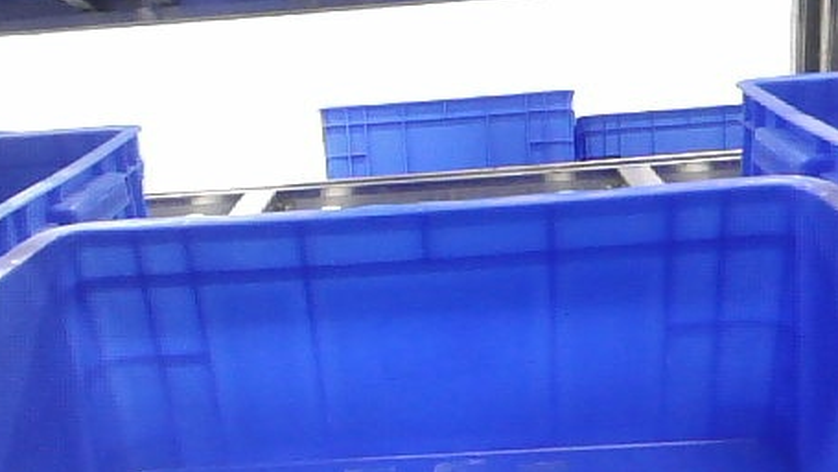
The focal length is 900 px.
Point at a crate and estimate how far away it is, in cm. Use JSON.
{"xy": [525, 128], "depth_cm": 153.3}
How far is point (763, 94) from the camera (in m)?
0.741
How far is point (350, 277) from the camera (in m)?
0.512
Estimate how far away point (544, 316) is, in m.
0.518
